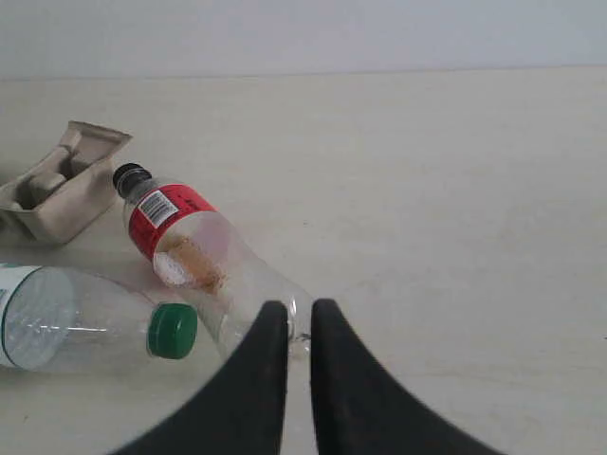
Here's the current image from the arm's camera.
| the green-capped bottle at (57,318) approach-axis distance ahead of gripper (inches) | 5.6 |
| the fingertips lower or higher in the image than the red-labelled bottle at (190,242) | lower |
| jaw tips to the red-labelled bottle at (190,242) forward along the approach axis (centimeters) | 19.0 |
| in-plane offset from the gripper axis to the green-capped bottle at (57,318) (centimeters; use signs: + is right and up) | -14.5, -8.9 |
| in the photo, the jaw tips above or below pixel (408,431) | above |
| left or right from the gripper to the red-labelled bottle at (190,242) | left |
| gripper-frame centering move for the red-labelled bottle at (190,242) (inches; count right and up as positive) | -2.9, -2.4 |
